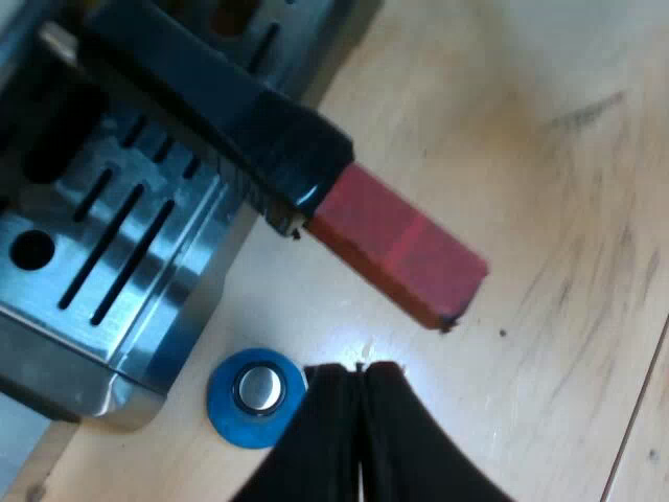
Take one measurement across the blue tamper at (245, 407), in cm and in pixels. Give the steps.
Real span ≈ 4.9 cm
Edges: (230, 440), (274, 351)
Span in pixels = √((274 - 230)² + (440 - 351)²) = 99 px
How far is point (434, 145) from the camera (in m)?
0.386
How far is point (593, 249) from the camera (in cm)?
38.6
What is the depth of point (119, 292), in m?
0.284
